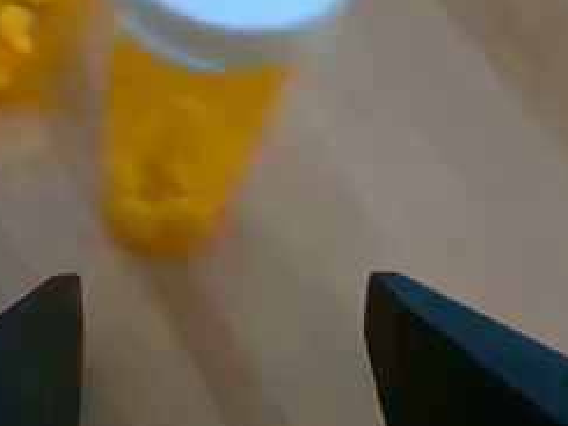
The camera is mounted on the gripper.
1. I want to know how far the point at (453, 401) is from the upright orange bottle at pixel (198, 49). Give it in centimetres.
4.7 centimetres
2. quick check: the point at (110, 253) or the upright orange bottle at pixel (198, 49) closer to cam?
The upright orange bottle at pixel (198, 49)
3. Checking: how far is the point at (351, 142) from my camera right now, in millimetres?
145 millimetres
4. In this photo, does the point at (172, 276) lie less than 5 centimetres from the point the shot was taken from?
No
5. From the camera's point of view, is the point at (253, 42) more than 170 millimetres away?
No
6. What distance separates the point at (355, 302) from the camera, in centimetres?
13.1 centimetres
